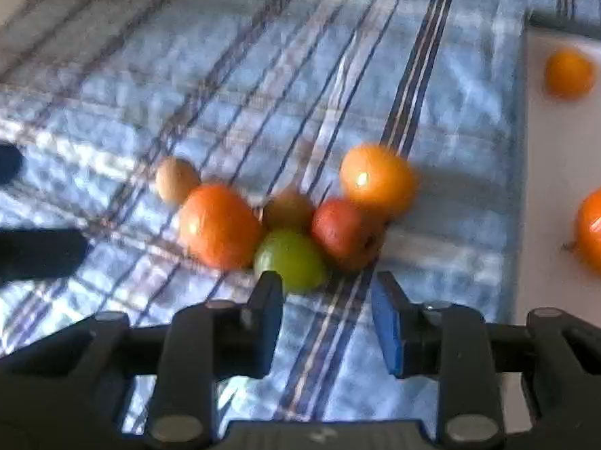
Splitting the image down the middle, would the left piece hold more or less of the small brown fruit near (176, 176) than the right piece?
more

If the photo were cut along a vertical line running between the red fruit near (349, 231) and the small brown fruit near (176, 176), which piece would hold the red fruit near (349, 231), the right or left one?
right

